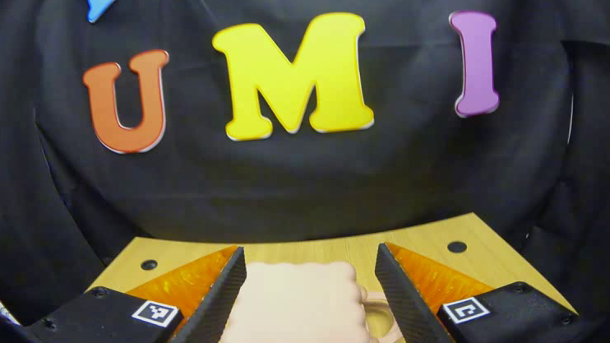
Looking through the camera, the worktop @ 492,261 is about 49.0 cm away.
Looking through the camera, the surface at 147,213 is about 65.3 cm away.
Looking through the camera, the surface at 242,152 is about 58.1 cm away.
Looking through the camera, the surface at 310,231 is about 68.2 cm away.
